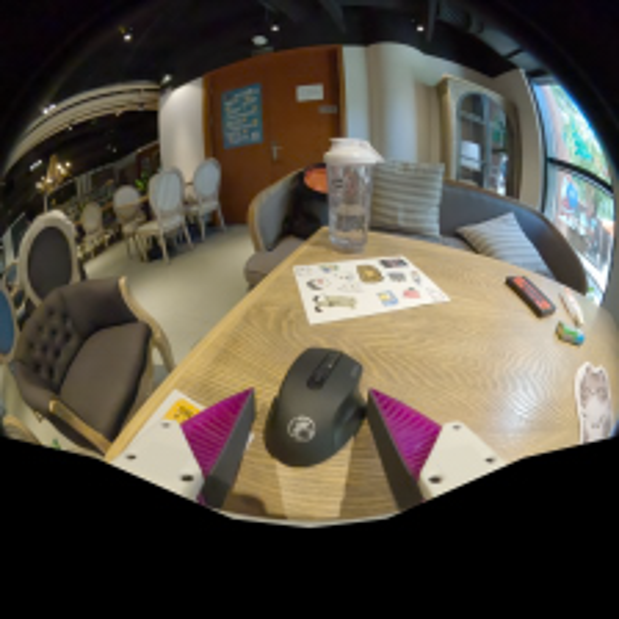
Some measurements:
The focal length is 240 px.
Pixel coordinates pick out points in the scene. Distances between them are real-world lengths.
The spot at pixel (266, 244) and the spot at pixel (509, 302) sit about 102 cm from each other.
From where the picture was taken, the spot at pixel (509, 302) is about 32 cm away.
The spot at pixel (266, 305) sits 34 cm from the camera.
Measured from the camera, the spot at pixel (468, 136) is 142 cm away.
Between the spot at pixel (468, 136) and the spot at pixel (468, 142), the distance is 6 cm.
From the viewpoint, the spot at pixel (468, 142) is farther than the spot at pixel (496, 288) by approximately 111 cm.
The z-distance from the camera to the spot at pixel (266, 244) is 111 cm.
The range from the camera to the spot at pixel (272, 194) is 107 cm.
